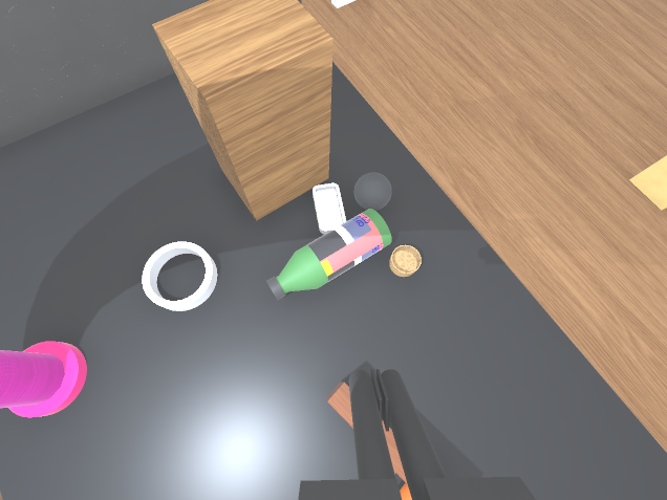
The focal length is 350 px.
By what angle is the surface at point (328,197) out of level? roughly 0°
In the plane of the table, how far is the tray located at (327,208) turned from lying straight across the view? roughly 79°
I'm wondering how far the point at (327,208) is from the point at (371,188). roughly 8 cm
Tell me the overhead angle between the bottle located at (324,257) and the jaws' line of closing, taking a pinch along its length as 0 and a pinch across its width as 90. roughly 32°
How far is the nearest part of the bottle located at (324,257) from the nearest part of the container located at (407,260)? roughly 1 cm
